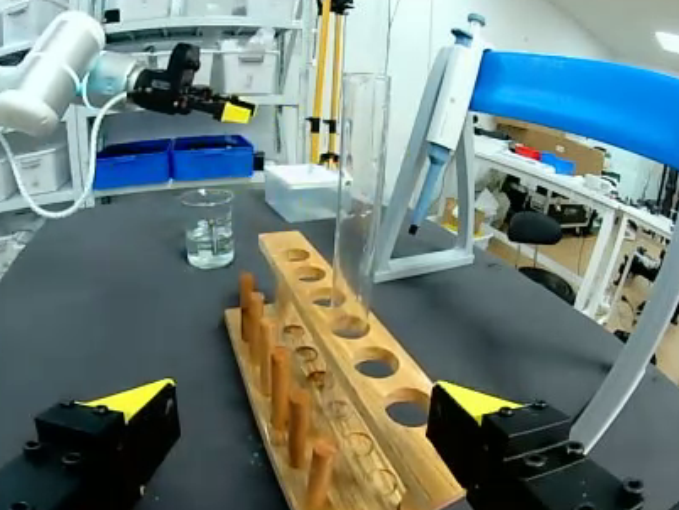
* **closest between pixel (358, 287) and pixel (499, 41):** pixel (358, 287)
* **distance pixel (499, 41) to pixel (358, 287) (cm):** 365
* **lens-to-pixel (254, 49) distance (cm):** 145
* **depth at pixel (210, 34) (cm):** 160
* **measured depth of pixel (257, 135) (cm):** 223
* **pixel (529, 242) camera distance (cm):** 144
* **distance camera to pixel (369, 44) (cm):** 226
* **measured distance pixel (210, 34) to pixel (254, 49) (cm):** 42
